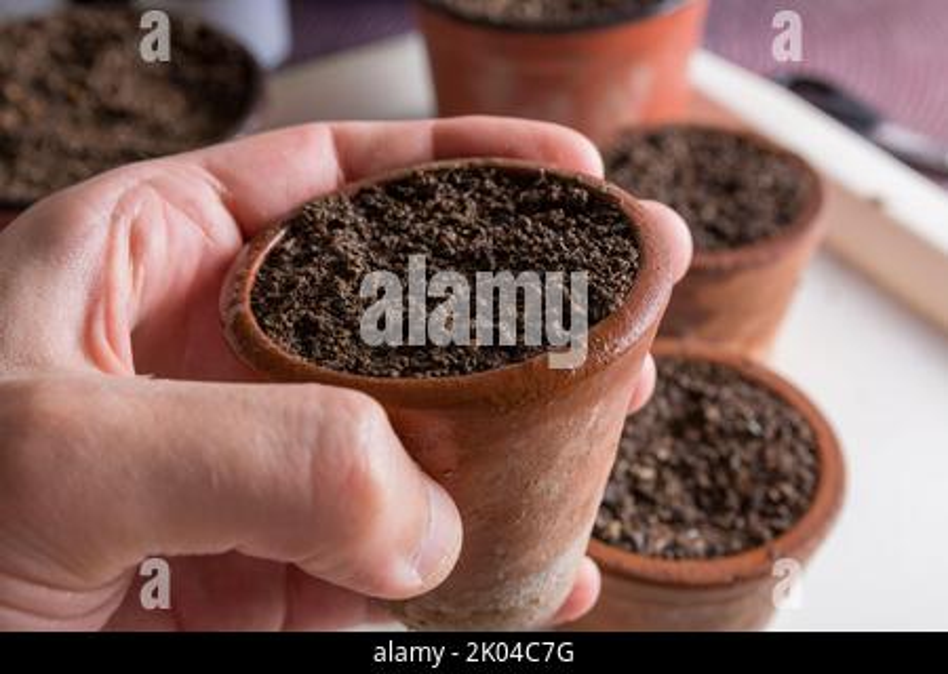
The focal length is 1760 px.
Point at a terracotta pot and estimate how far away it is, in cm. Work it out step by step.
Location: (500, 434)
Edge pixels: (378, 177), (567, 590)
Size in pixels = √((567 − 378)² + (590 − 177)²) = 454 px
Physical size ≈ 6.6 cm
Distance from the camera = focal length × physical size / size in pixels = 1760 × 6.6 / 454 = 25.6 cm
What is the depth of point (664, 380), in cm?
36.9
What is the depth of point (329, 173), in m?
0.304
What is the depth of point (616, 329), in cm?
24.8
